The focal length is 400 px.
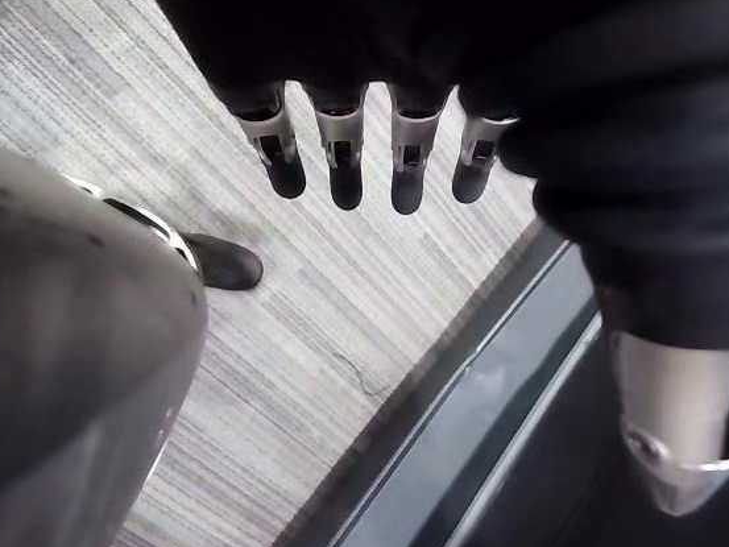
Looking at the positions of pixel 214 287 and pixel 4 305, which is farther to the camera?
pixel 214 287

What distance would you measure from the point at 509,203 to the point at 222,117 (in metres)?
0.489

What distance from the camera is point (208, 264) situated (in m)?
0.529

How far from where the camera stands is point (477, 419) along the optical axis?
55.1 cm

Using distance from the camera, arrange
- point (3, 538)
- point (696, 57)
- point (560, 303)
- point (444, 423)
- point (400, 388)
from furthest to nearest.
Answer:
point (400, 388) → point (560, 303) → point (444, 423) → point (3, 538) → point (696, 57)

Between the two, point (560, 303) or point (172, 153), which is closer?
point (172, 153)

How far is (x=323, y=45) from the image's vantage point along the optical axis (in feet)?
0.247

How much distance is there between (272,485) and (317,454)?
2.97 inches

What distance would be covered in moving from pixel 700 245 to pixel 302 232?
56.8cm

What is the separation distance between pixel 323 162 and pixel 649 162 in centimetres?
58.7

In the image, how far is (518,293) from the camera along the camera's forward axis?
1.919 feet

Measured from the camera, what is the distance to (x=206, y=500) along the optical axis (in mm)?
550

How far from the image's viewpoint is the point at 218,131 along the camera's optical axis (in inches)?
22.30

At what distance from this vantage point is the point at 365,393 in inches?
24.71

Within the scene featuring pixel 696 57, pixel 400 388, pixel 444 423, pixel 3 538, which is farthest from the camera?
pixel 400 388

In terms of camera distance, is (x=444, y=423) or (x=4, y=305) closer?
(x=4, y=305)

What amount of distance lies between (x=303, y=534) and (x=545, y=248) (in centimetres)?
58.0

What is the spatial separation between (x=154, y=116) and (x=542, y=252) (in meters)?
0.590

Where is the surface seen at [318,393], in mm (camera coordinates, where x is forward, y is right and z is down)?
(604, -69, 184)

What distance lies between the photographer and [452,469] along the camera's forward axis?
537 mm

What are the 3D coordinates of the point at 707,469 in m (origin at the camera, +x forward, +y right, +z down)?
(0.080, 0.075, 0.043)

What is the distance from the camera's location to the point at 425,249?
0.666 m

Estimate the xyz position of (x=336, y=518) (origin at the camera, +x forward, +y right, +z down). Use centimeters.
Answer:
(51.2, -3.6, 32.4)
